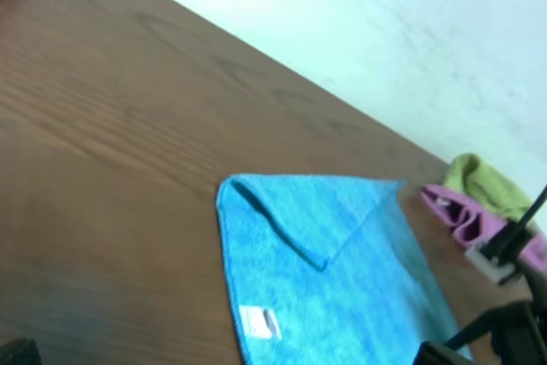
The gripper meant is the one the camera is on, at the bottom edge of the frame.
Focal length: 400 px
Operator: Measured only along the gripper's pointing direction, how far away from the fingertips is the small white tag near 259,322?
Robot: 159 mm
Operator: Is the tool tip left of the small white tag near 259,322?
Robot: Yes
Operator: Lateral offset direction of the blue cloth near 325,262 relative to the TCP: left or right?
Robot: Right
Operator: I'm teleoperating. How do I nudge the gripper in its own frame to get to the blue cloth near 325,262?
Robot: Right 97 mm / down 130 mm / forward 250 mm
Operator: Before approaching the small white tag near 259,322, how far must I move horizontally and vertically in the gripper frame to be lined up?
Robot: Right 28 mm / down 124 mm
